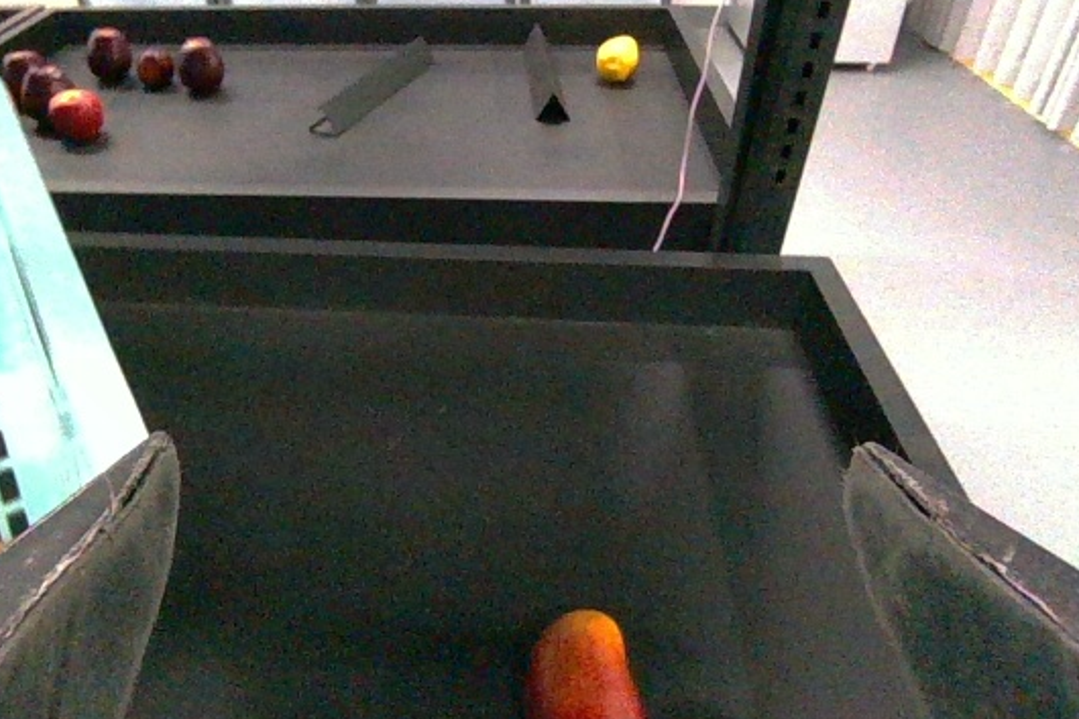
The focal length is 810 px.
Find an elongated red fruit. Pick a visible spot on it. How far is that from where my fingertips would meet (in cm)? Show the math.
Where the fingertips would meet: at (508, 469), depth ≈ 10.0 cm
Elongated red fruit: at (585, 697), depth ≈ 44.7 cm
Ahead = object depth - fingertip depth = 44.7 - 10.0 = 34.7 cm
Right of the fingertips ≈ 7.0 cm
Down from the fingertips ≈ 20.5 cm
Straight-line distance = √(ahead² + right² + down²) = √(34.7² + 7.0² + 20.5²) = 40.9 cm
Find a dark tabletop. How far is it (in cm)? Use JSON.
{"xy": [406, 461], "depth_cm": 65.0}
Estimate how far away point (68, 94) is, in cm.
113.7
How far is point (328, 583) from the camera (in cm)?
55.1
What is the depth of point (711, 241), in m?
0.829
